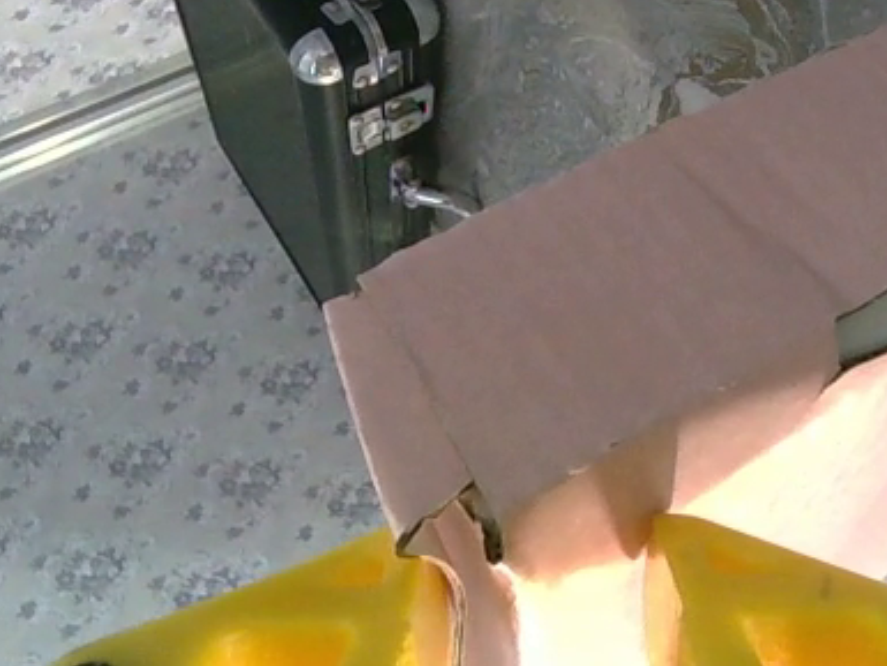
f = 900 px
fingertip-to-black case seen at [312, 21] distance: 292 mm
fingertip-to-paper box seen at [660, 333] distance: 27 mm
